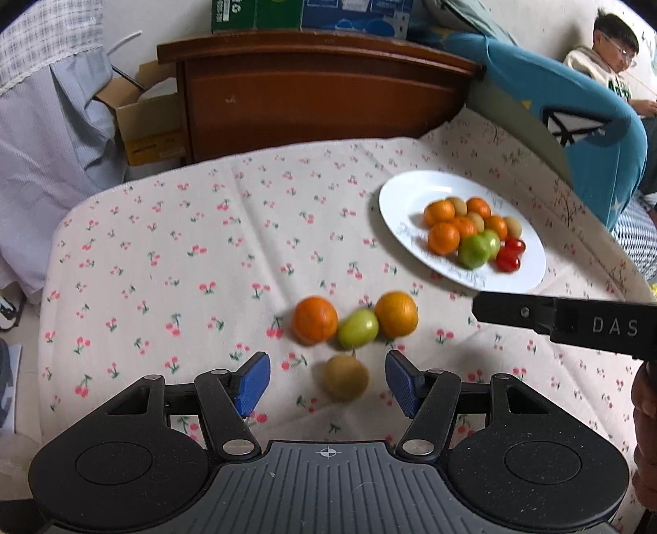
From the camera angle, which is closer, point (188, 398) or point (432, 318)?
point (188, 398)

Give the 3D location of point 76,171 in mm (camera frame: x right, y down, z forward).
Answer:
(-430, -192, 363)

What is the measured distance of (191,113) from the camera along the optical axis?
34.5 centimetres

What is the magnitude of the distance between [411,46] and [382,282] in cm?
35.1

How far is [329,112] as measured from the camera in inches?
15.89

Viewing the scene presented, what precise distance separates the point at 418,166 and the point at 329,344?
0.314m

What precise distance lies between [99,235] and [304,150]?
27.7 centimetres

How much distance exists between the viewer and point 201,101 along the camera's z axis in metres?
0.336

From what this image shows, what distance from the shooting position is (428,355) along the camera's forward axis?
21.2cm

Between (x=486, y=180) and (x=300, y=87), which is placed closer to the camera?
(x=300, y=87)

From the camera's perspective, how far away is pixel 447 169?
41.7 centimetres

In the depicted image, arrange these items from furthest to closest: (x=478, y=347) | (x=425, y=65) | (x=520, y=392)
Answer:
(x=425, y=65) > (x=478, y=347) > (x=520, y=392)

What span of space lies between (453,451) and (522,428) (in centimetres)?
1.9

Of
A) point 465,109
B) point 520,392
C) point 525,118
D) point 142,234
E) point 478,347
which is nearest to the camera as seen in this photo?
point 520,392

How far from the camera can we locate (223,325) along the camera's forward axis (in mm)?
211

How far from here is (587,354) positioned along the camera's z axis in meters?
0.219

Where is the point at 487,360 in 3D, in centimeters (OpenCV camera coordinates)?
(12.3, 6.0, 21.2)

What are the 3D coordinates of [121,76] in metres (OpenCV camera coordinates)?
(-0.512, -0.510, 0.492)

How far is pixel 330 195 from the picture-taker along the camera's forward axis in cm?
32.5

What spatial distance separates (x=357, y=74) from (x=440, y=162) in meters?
0.183

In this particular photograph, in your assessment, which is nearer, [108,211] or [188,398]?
[188,398]

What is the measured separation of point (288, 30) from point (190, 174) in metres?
0.222

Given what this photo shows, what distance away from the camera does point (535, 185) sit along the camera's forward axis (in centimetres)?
33.8
